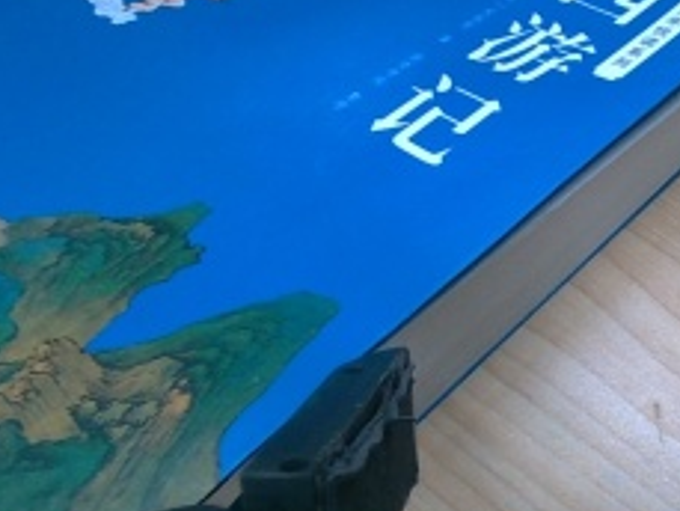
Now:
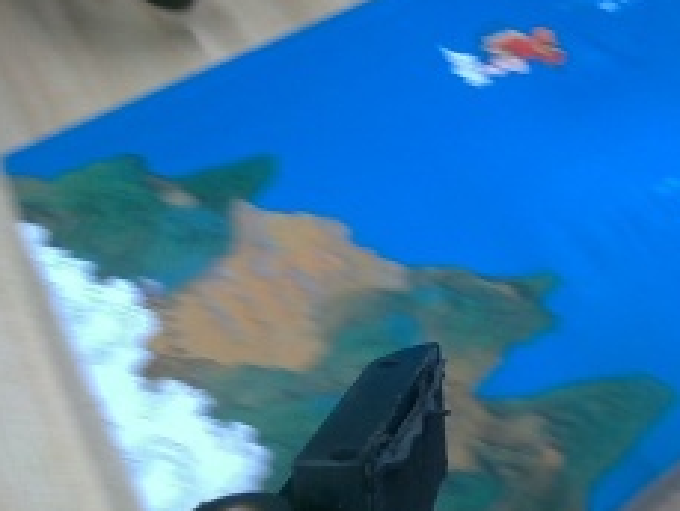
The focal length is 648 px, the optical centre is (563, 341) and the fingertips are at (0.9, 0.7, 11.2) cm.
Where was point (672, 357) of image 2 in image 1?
[338, 269]
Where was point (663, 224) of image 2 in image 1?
[338, 137]
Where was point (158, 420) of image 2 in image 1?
out of view
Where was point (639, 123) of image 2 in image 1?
[317, 44]
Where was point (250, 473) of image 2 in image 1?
out of view
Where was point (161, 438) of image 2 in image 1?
out of view
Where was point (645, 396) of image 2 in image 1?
[302, 315]
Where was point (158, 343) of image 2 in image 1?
out of view
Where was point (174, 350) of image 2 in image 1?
out of view
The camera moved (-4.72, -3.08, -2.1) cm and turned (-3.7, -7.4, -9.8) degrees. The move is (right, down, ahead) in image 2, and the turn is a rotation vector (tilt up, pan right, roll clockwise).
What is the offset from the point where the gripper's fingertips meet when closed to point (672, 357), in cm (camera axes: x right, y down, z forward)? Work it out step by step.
In image 1: (338, 269)
Lens distortion: small
With the camera's turn undone = (338, 269) rotated by (3.7, 7.4, 9.8) degrees = (444, 200)
Shift in x = 444 − 672 = -228 px
Pixels from centre = 444 − 563 = -119 px
Depth = (focal length × move right − pixels from centre × move ahead) / shift = (648 × (-4.72) − (-119) × (-2.1)) / (-228) = (-3058.56 − 249.9) / (-228) = -3308.46 / (-228) = 14.5 cm
Right of the camera = (x − centre x) × depth / focal length = (672 − 563) × 14.5 / 648 = 2.4 cm
Down from the camera = (y − centre y) × depth / focal length = (357 − 341) × 14.5 / 648 = 0.4 cm
From the fingertips = (right, down, depth) − fingertips = (2.4, 0.4, 14.5) − (0.9, 0.7, 11.2) = (1.5, -0.3, 3.3) cm
Between the fingers? no
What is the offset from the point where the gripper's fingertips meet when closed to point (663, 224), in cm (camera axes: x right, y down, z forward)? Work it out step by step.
In image 1: (338, 137)
Lens distortion: small
With the camera's turn undone = (338, 137) rotated by (3.7, 7.4, 9.8) degrees = (464, 69)
Shift in x = 464 − 663 = -199 px
Pixels from centre = 464 − 563 = -99 px
Depth = (focal length × move right − pixels from centre × move ahead) / shift = (648 × (-4.72) − (-99) × (-2.1)) / (-199) = (-3058.56 − 207.9) / (-199) = -3266.46 / (-199) = 16.4 cm
Right of the camera = (x − centre x) × depth / focal length = (663 − 563) × 16.4 / 648 = 2.5 cm
Down from the camera = (y − centre y) × depth / focal length = (224 − 341) × 16.4 / 648 = -3.0 cm
From the fingertips = (right, down, depth) − fingertips = (2.5, -3.0, 16.4) − (0.9, 0.7, 11.2) = (1.6, -3.7, 5.2) cm
Between the fingers? no
